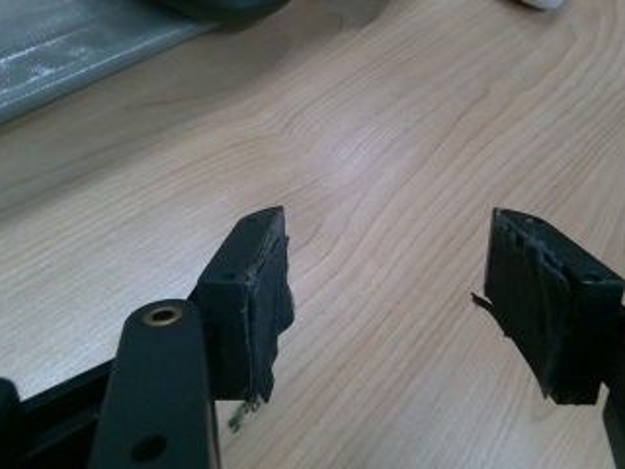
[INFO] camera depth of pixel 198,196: 18.6 cm
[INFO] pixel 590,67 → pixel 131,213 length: 33.6 cm
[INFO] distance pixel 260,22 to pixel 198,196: 11.5 cm
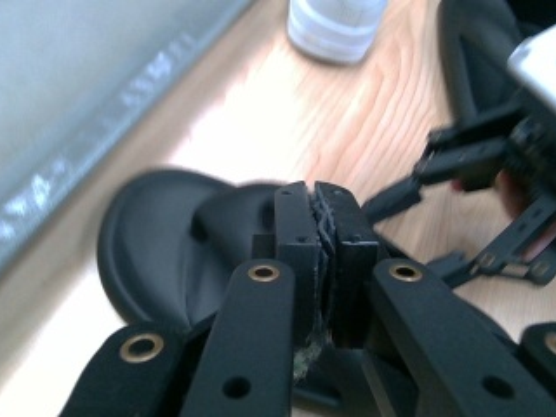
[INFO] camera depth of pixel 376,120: 33.9 cm
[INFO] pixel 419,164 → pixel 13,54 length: 29.0 cm
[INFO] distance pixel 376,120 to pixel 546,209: 17.9 cm
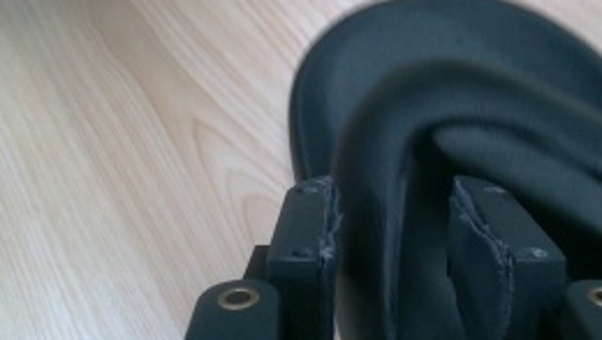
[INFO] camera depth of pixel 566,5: 19.1 cm
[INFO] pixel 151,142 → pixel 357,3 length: 10.8 cm
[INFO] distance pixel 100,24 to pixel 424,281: 22.1 cm
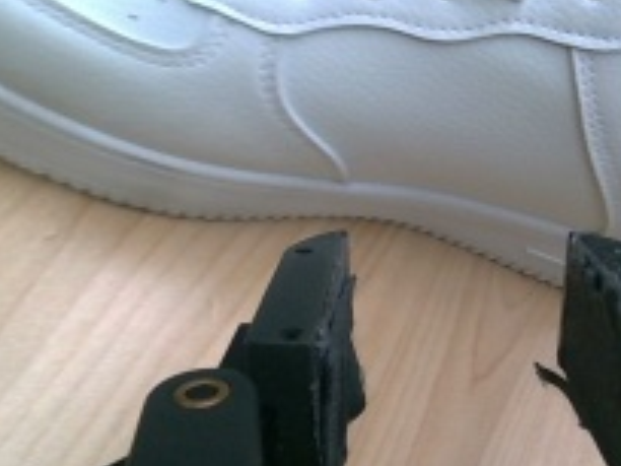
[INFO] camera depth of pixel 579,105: 16.1 cm
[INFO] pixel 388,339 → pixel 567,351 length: 9.4 cm
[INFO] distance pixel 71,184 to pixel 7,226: 2.0 cm
